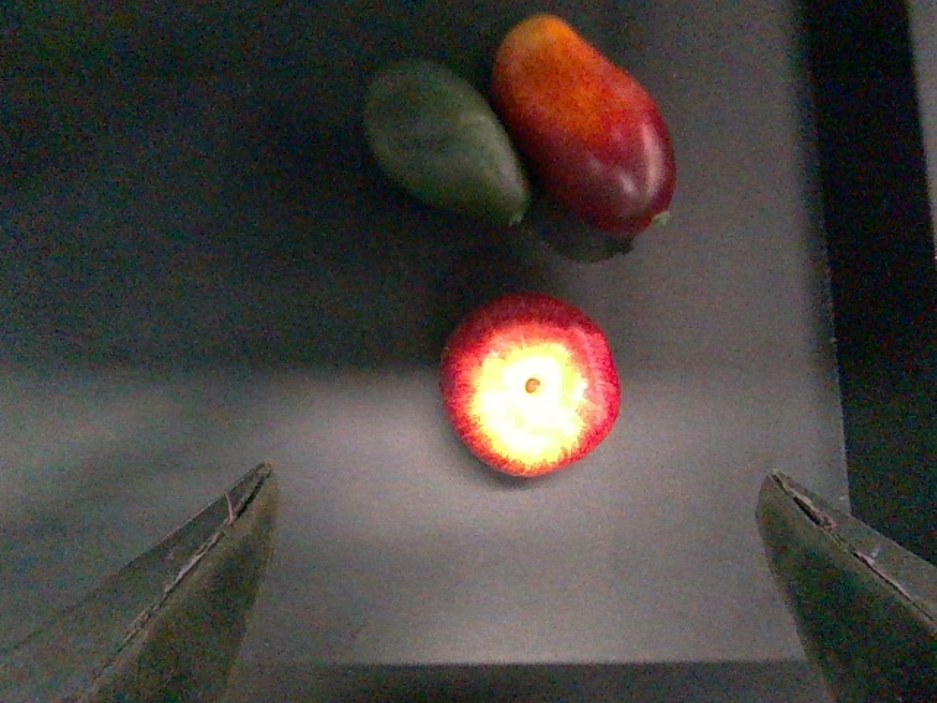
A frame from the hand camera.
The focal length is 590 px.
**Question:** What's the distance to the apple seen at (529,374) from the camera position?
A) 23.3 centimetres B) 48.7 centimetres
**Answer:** A

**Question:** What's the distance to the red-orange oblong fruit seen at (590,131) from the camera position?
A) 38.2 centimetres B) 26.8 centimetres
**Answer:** B

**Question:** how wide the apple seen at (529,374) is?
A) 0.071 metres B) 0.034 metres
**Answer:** A

